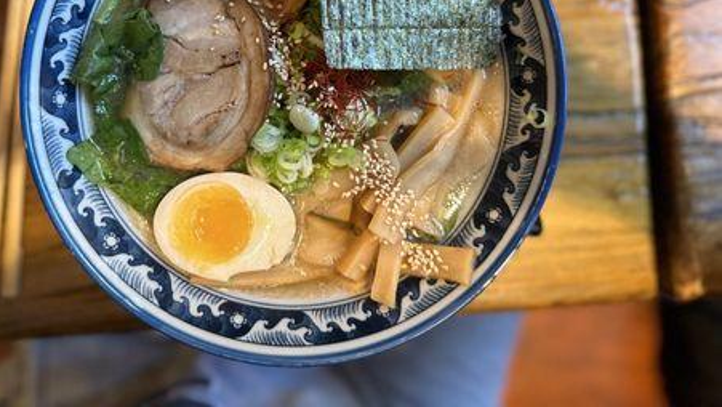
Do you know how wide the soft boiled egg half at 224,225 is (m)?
Around 0.043 meters across.
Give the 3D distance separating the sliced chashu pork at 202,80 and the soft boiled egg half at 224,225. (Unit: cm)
Best guess: 6.0 centimeters.
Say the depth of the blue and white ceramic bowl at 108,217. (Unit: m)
0.459 meters, roughly.
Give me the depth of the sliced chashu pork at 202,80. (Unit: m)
I'd estimate 0.475 meters.
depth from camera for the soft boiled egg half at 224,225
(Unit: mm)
468 millimeters or so.
